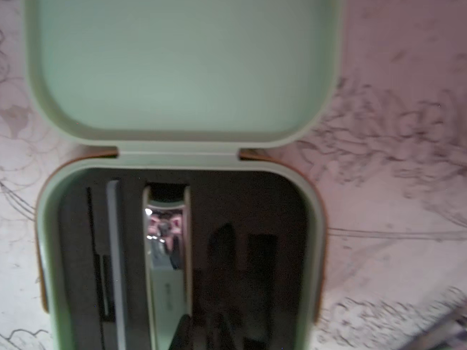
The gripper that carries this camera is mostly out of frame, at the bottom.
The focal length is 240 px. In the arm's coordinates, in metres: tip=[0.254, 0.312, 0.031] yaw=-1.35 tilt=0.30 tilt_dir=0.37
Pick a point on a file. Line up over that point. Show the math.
File: pixel (118, 279)
Going straight down, the gripper lands at: (204, 315)
Error right in the image ≈ -0.035 m
Error up in the image ≈ 0.017 m
Image right, in the arm's axes = (cos(yaw), sin(yaw)) = (cos(-1.35), sin(-1.35)) = (0.219, -0.976)
Image up, in the arm's axes = (-sin(yaw), cos(yaw)) = (0.976, 0.219)
Move = error right × image right + error up × image up = -0.035 × (0.219, -0.976) + 0.017 × (0.976, 0.219) = (0.009, 0.038) m
Target = tip + move = (0.254, 0.312) + (0.009, 0.038) = (0.263, 0.350) m
Distance to move = √(0.009² + 0.038²) = 0.039 m
Lined up before moving (within 0.02 m)? 0.039 ≥ 0.02, so no
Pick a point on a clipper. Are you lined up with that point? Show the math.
Clipper: pixel (168, 279)
Going straight down, the gripper lands at: (204, 315)
Error right in the image ≈ -0.014 m
Error up in the image ≈ 0.018 m
Image right, in the arm's axes = (cos(yaw), sin(yaw)) = (cos(-1.35), sin(-1.35)) = (0.219, -0.976)
Image up, in the arm's axes = (-sin(yaw), cos(yaw)) = (0.976, 0.219)
Move = error right × image right + error up × image up = -0.014 × (0.219, -0.976) + 0.018 × (0.976, 0.219) = (0.015, 0.018) m
Target = tip + move = (0.254, 0.312) + (0.015, 0.018) = (0.269, 0.330) m
Distance to move = √(0.015² + 0.018²) = 0.023 m
Lined up (within 0.02 m)? 0.023 ≥ 0.02, so no
